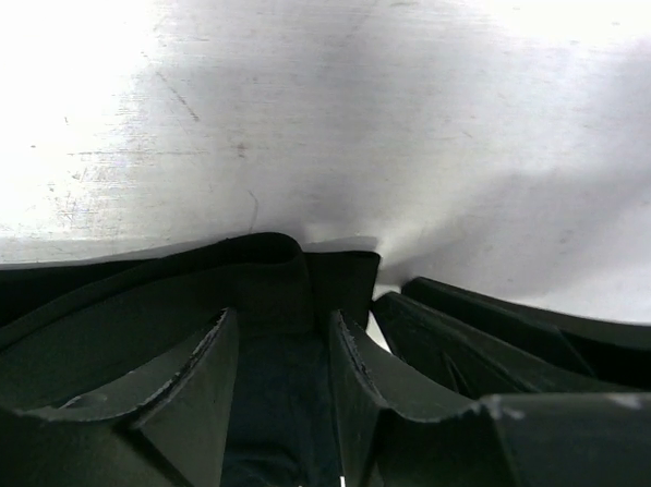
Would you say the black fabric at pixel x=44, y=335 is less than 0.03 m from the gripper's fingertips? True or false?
False
